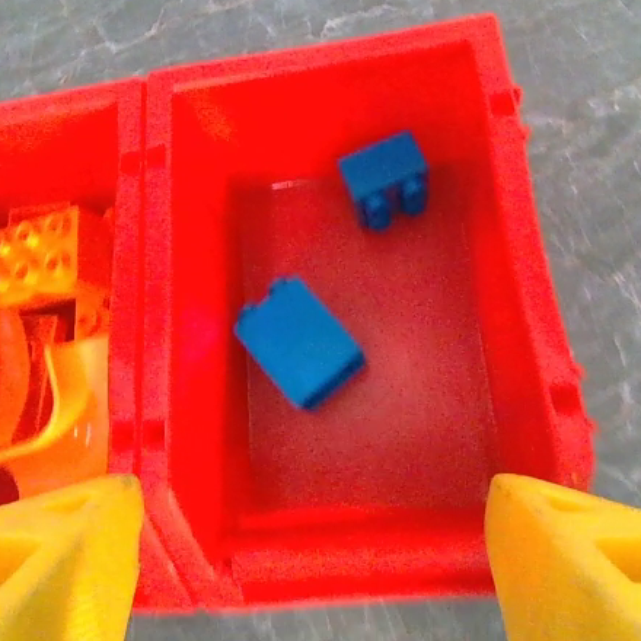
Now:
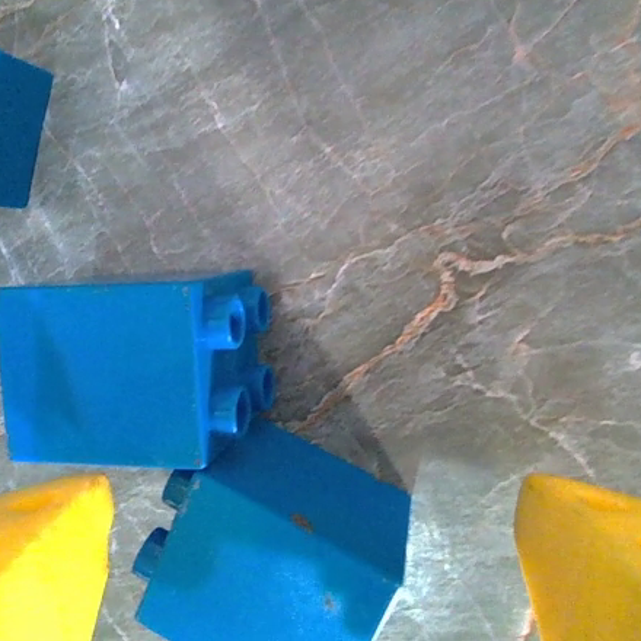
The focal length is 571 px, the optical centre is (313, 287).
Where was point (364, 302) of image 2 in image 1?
out of view
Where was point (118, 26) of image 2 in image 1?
out of view
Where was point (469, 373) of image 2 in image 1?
out of view
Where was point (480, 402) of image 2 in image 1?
out of view
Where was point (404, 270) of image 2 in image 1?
out of view
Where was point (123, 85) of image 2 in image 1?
out of view
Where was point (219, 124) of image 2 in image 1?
out of view
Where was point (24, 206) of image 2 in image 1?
out of view
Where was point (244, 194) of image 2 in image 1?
out of view
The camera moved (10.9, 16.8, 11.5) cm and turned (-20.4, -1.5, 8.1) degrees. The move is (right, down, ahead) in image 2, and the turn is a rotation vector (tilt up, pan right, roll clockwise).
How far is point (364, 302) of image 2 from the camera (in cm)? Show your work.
Same point in image 1: out of view, so can't triangulate
Depth ≈ 11.8 cm
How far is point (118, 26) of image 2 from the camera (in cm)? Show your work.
Same point in image 1: out of view, so can't triangulate
Depth ≈ 12.3 cm
